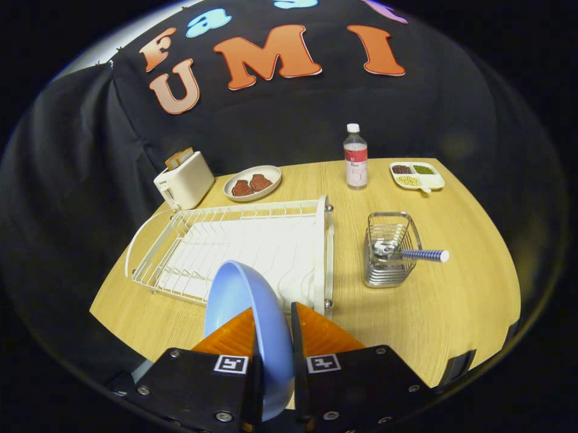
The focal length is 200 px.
| sensor-to-spot at (217, 304) distance | 213 millimetres. |
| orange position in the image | Not in the image. |
| the white toaster compared to the spot at (241, 335), nearer | The spot at (241, 335). |
